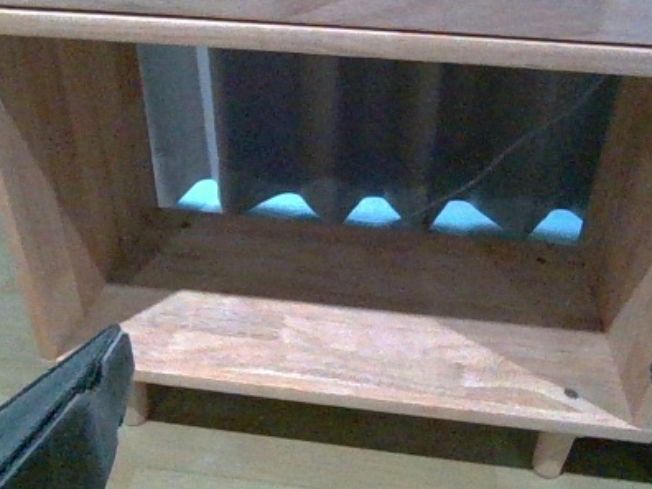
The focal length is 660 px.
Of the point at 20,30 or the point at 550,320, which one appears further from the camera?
the point at 550,320

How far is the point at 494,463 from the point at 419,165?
380 mm

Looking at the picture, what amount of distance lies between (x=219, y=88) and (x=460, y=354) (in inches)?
18.13

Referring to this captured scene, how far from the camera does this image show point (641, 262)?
23.29 inches

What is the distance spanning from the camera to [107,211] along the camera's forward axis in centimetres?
71.7

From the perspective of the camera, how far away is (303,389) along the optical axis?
0.61 meters

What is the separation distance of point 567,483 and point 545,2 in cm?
52.0

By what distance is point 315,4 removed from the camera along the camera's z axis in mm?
418

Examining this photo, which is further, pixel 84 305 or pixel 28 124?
pixel 84 305

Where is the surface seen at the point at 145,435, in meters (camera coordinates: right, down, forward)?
(-0.205, 0.217, 0.757)

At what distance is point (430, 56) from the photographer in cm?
41.3

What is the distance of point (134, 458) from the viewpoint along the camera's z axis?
2.394ft

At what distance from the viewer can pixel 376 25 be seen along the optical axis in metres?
0.42

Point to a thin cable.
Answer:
[529,135]

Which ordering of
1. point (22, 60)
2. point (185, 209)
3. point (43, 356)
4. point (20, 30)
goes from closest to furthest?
point (20, 30) → point (22, 60) → point (43, 356) → point (185, 209)

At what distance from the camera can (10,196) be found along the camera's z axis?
534 mm

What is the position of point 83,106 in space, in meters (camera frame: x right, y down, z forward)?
(-0.236, -0.135, 0.635)

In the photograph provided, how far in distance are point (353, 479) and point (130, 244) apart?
368 millimetres
